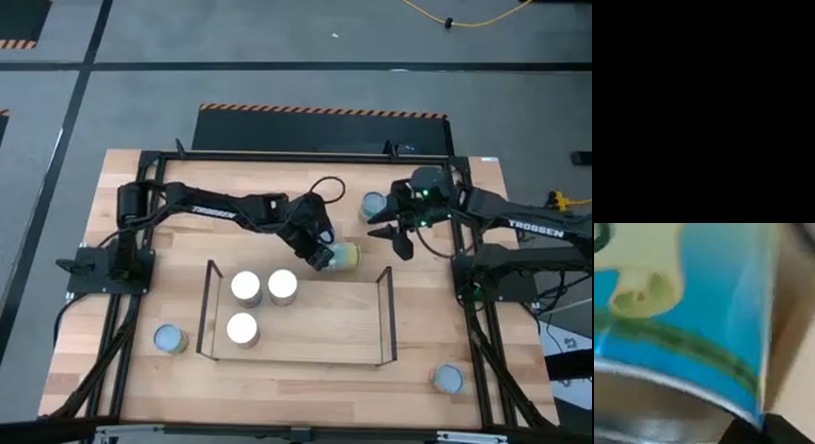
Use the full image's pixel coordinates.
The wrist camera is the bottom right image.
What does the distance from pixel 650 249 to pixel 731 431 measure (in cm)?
4.0

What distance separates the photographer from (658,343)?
8.5 centimetres

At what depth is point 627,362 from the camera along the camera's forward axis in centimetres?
8.1

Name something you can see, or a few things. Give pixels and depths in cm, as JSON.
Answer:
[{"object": "teal-and-yellow can", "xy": [637, 277], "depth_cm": 8.9}]

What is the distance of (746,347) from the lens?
0.099 metres

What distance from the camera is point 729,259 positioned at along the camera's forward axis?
0.335 ft

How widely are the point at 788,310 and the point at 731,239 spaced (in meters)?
0.133

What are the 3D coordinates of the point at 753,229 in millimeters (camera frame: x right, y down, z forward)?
(12, -25, 112)

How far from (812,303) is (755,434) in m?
0.098

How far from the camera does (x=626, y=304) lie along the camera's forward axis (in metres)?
0.086

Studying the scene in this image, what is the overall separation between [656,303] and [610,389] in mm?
36

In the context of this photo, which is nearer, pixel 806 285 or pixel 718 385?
pixel 718 385

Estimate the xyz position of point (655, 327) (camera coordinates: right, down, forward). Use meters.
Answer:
(-0.009, -0.001, 0.086)

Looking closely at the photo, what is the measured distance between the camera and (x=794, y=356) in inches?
6.64

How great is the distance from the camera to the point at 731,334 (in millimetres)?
96

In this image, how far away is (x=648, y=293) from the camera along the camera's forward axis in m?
0.088

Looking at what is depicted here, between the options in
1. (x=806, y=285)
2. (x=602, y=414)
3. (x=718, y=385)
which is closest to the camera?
(x=718, y=385)
